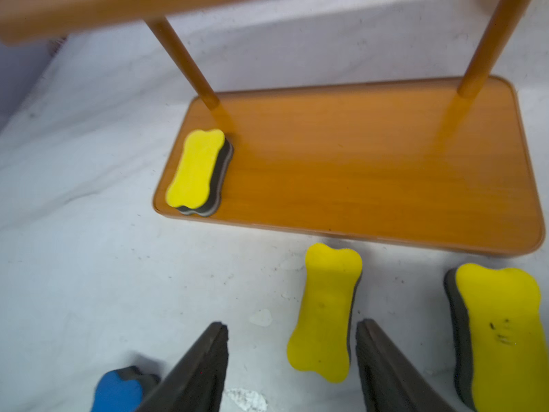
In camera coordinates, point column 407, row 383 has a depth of 6.0 cm.
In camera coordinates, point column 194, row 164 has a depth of 20.4 cm.
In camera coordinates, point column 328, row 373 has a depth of 12.9 cm.
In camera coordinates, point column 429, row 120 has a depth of 17.6 cm.
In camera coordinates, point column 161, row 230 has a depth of 22.6 cm.
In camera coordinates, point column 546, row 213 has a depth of 13.9 cm.
